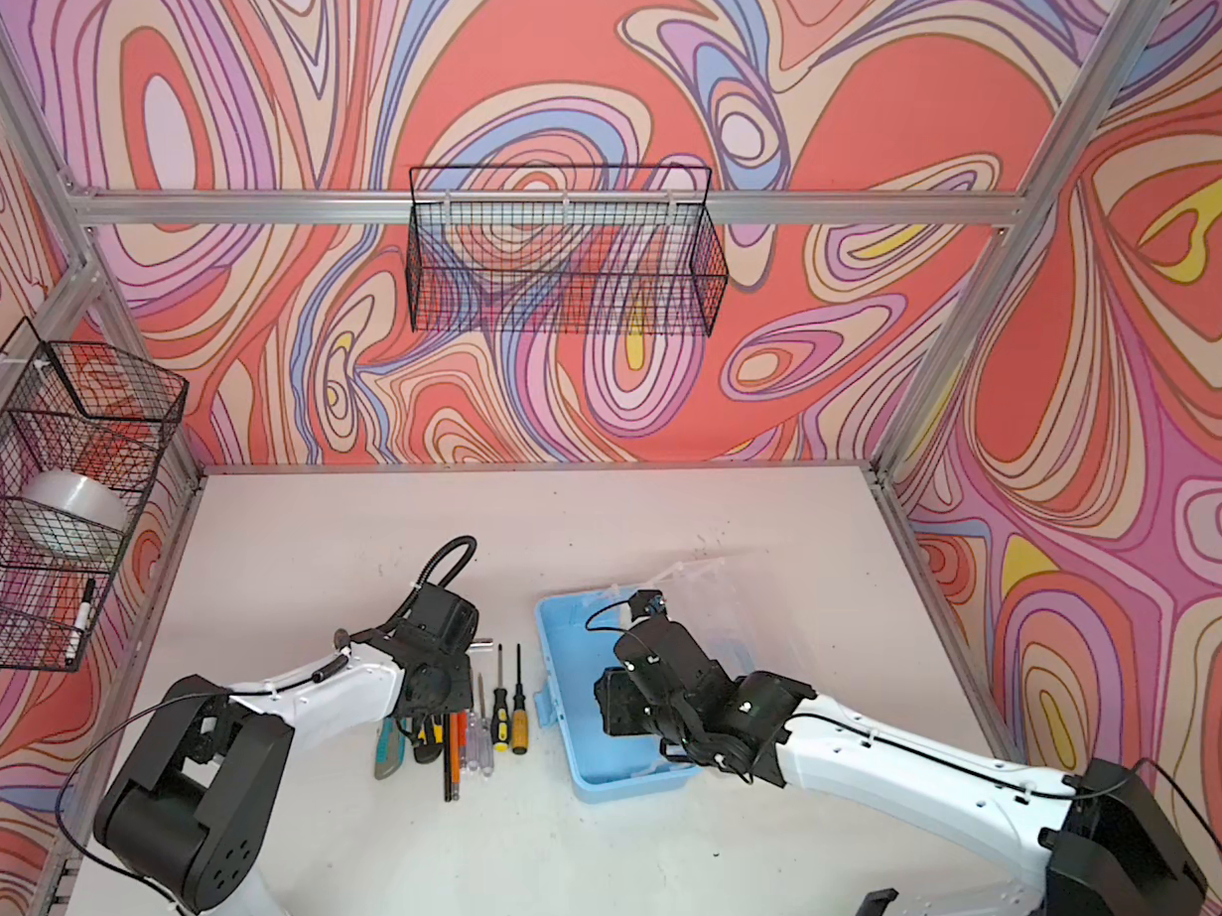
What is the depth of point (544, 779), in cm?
89.7
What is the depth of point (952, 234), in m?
0.979
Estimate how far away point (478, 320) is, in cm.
107.8
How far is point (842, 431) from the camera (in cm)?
124.9
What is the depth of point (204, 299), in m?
1.032
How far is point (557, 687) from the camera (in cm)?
89.5
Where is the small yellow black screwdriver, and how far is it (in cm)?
(500, 696), 95.7 cm
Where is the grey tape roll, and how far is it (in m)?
(64, 515), 0.707 m
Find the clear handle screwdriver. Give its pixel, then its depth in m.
(480, 731), 0.925 m
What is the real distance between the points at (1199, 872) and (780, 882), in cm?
43.5
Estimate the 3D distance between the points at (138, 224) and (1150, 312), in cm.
118.3
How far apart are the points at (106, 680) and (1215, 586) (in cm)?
128.4
